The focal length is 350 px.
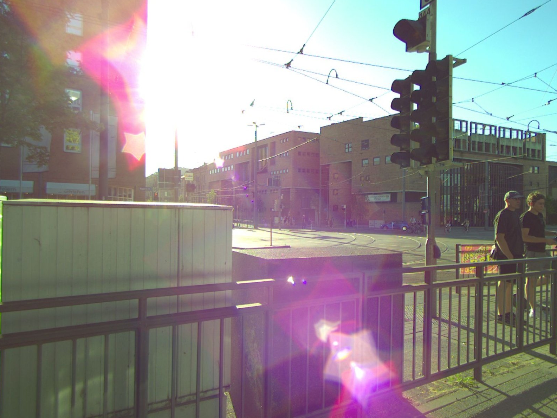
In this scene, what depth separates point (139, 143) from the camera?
26969 millimetres

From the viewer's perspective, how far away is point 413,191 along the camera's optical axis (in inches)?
2712

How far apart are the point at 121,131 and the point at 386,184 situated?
51.3 meters

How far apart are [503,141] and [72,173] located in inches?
3181

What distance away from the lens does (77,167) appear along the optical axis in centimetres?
2467

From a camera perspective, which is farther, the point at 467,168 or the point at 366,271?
the point at 467,168

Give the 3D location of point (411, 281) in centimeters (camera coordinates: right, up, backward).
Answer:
(322, -169, -859)

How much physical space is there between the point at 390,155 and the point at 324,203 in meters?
65.0

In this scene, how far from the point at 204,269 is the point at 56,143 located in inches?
814

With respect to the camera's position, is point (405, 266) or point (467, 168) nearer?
point (405, 266)

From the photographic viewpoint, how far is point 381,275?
9.34m

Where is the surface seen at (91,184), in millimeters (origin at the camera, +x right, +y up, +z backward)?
(-13885, 1734, -24927)

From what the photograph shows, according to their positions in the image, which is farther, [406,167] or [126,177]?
[126,177]

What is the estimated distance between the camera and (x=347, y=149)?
238ft

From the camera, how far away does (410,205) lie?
6342 cm

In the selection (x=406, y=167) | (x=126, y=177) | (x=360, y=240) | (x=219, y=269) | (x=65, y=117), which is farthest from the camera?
(x=126, y=177)

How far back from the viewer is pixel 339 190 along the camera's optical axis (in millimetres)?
74396

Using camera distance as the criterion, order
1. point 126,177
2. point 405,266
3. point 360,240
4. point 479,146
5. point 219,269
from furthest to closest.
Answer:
point 479,146
point 126,177
point 360,240
point 405,266
point 219,269

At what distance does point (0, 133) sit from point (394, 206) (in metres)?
62.0

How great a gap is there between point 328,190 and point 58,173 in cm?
5862

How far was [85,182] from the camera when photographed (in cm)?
2478

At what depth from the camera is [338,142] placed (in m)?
74.2

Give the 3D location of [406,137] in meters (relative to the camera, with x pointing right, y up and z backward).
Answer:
(1.88, 1.01, -5.21)
